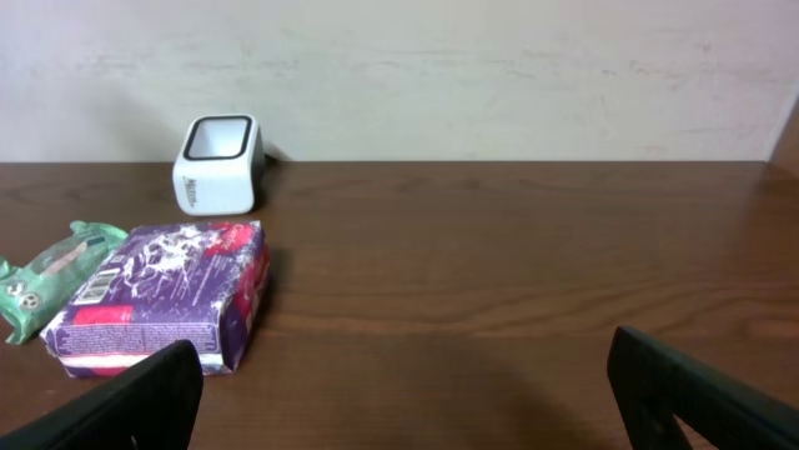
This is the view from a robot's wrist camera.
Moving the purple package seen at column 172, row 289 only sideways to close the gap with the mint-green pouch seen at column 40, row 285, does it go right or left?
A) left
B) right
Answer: A
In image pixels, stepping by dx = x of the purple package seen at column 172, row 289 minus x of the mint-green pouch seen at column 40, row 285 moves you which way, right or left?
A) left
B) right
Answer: B
